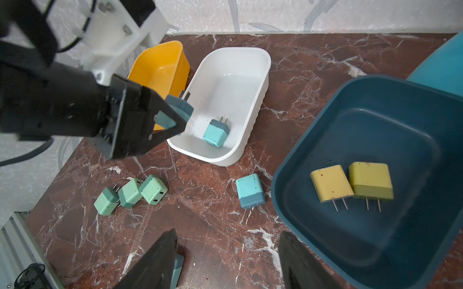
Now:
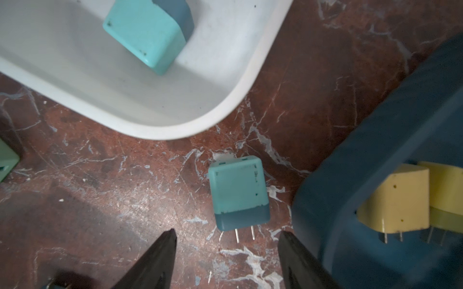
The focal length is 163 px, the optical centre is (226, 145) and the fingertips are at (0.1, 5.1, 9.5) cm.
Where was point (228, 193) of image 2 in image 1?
[244, 188]
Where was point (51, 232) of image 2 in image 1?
[173, 222]
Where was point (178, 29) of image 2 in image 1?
[224, 132]
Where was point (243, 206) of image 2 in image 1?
[251, 193]
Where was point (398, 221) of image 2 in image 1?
[330, 192]
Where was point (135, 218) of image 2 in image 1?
[206, 213]
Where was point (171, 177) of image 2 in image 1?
[222, 192]
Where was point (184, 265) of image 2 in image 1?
[229, 240]
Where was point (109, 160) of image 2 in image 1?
[197, 187]
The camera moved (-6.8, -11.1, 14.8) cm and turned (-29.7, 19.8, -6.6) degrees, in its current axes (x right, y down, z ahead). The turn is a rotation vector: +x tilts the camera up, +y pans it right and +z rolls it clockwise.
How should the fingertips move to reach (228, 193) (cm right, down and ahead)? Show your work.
Match in image 1: (244, 188)
Lens distortion: small
Without the rotation = (244, 188) rotated by (29.7, -19.8, 6.6) degrees = (186, 99)
Disparity in y = 99 - 193 = -94 px
Pixels from centre = 99 - 145 = -46 px
Depth = (focal length * move down - pixels from centre * move ahead) / disparity = (163 * (-11.1) - (-46) * 14.8) / (-94) = (-1809.3 - (-680.8)) / (-94) = -1128.5 / (-94) = 12.0 cm
Right of the camera ≈ 0.2 cm
Down from the camera ≈ 3.3 cm
Offset = (right, down, depth) - fingertips = (0.2, 3.3, 12.0) - (0.1, 5.1, 9.5) = (0.1, -1.8, 2.5) cm
Between the fingers? no
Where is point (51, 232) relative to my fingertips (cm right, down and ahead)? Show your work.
Match in image 1: (173, 222)
Lens distortion: small
Without the rotation = (173, 222) rotated by (29.7, -19.8, 6.6) degrees = (103, 127)
Disparity in y = 127 - 232 = -105 px
Pixels from centre = 127 - 145 = -18 px
Depth = (focal length * move down - pixels from centre * move ahead) / disparity = (163 * (-11.1) - (-18) * 14.8) / (-105) = (-1809.3 - (-266.4)) / (-105) = -1542.9 / (-105) = 14.7 cm
Right of the camera ≈ -15.9 cm
Down from the camera ≈ 7.3 cm
Offset = (right, down, depth) - fingertips = (-15.9, 7.3, 14.7) - (0.1, 5.1, 9.5) = (-16.0, 2.2, 5.2) cm
Between the fingers? no
